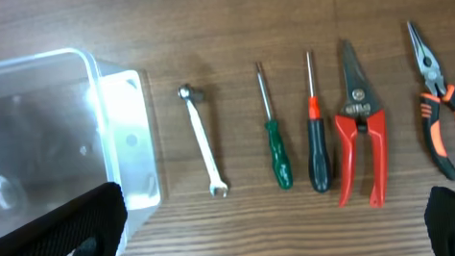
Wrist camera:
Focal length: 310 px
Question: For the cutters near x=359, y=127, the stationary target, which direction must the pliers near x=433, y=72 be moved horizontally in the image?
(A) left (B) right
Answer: (A) left

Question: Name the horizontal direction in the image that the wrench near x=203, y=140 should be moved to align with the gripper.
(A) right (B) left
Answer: (A) right

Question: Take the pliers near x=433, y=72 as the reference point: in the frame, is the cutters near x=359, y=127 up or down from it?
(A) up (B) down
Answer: (B) down

